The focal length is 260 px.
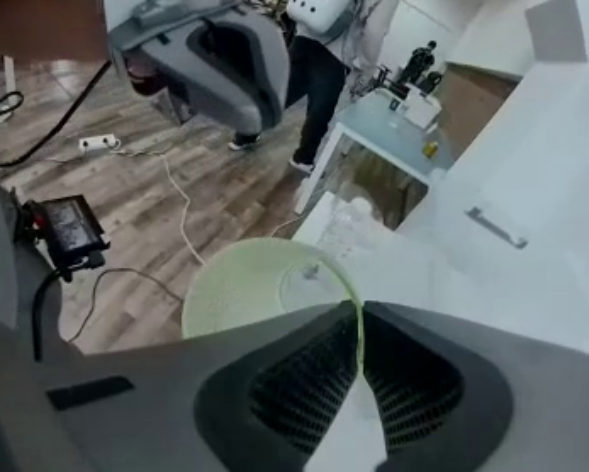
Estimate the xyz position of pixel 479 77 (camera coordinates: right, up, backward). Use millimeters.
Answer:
(1510, 1310, -1519)

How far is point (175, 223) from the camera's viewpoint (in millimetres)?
1340

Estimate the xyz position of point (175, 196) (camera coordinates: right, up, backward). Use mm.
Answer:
(-671, 205, -1435)

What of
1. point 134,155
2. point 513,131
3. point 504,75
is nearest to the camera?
point 513,131

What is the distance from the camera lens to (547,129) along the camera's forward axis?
42.3cm

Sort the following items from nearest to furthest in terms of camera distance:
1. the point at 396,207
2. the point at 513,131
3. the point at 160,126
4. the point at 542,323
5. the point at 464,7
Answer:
1. the point at 542,323
2. the point at 513,131
3. the point at 160,126
4. the point at 396,207
5. the point at 464,7

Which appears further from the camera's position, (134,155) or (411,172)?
(134,155)

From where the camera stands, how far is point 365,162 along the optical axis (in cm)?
238.1

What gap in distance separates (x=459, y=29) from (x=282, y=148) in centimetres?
411.1

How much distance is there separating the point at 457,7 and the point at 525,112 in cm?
459.7

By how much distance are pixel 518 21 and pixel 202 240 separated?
2.460 metres

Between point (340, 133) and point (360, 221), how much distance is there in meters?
0.877

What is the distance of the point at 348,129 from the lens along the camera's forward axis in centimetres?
114.5

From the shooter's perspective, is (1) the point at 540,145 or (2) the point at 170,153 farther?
(2) the point at 170,153

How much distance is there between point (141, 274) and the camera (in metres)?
1.136

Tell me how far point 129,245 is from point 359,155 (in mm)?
2065

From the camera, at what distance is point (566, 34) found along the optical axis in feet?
1.005

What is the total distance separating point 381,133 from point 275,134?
113.3 cm

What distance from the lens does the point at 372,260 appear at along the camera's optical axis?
0.618 meters

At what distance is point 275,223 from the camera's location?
1.569m

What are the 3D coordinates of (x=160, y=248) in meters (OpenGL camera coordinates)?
(-0.641, -0.074, -1.235)

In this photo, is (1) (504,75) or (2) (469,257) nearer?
(2) (469,257)

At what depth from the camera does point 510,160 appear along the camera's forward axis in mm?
525
